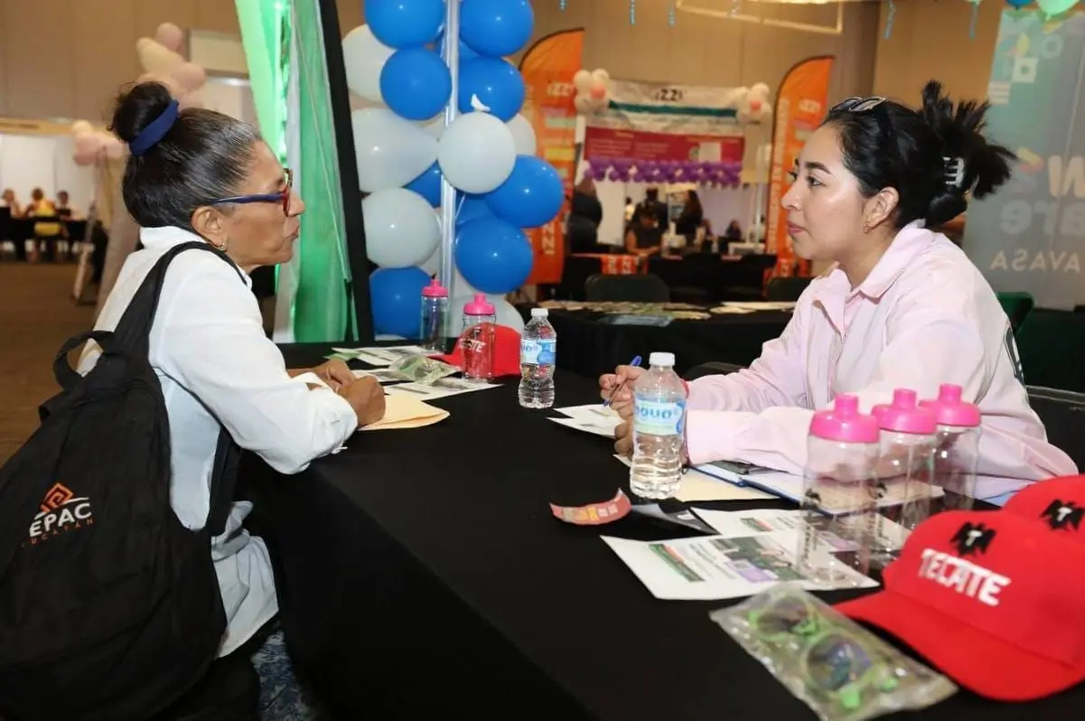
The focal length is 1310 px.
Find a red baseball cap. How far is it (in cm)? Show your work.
Location: (500, 351)
Opposite edges: (433, 356), (519, 350)
Size in the image = sqrt((519 - 433)**2 + (356 - 350)**2) = 86 px
Physical size ~ 14.4 cm
Distance from the camera = focal length * physical size / size in the image = 1310 * 14.4 / 86 = 219.3 cm
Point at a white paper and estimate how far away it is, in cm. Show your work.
Location: (717, 566)
Opposite edges: (606, 544), (875, 583)
Size in the image = sqrt((875 - 606)**2 + (583 - 544)**2) = 272 px
Physical size ~ 27.9 cm
Distance from the camera = focal length * physical size / size in the image = 1310 * 27.9 / 272 = 134.4 cm
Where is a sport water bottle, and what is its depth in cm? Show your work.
Location: (838, 494)
Opposite edges: (832, 583), (846, 394)
Size in the image = sqrt((846 - 832)**2 + (583 - 394)**2) = 190 px
Physical size ~ 20.4 cm
Distance from the camera = focal length * physical size / size in the image = 1310 * 20.4 / 190 = 140.7 cm
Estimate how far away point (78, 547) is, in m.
1.43
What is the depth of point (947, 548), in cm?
120.6
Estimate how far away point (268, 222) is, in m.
1.78
